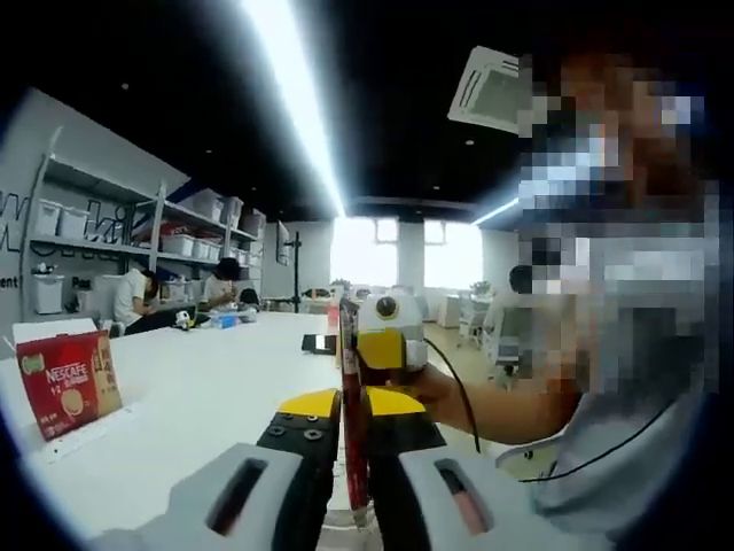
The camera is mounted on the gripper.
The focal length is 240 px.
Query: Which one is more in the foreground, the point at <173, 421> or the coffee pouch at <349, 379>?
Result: the coffee pouch at <349, 379>
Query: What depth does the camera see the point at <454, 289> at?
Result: 16.4 feet
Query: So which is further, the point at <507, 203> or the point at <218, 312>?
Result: the point at <507, 203>
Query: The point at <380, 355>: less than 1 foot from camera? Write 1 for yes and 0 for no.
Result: 1
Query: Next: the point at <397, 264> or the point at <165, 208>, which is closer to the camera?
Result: the point at <165, 208>
